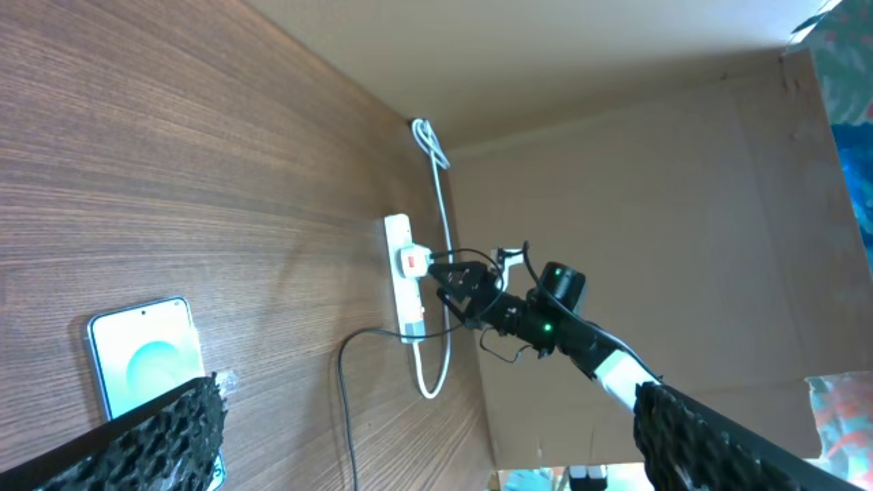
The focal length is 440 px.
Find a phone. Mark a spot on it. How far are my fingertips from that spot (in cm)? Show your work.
Where the fingertips would meet: pixel (432, 403), depth ≈ 9.5 cm
Phone: pixel (143, 340), depth ≈ 29.4 cm
Forward = object depth − fingertip depth = 29.4 − 9.5 = 19.9 cm
Right of the fingertips ≈ -19.6 cm
Down from the fingertips ≈ 2.9 cm
Total distance = √(forward² + right² + down²) = √(19.9² + (-19.6)² + 2.9²) = 28.1 cm
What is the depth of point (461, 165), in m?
1.087
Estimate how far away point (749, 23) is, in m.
0.709
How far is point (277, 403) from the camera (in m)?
0.411
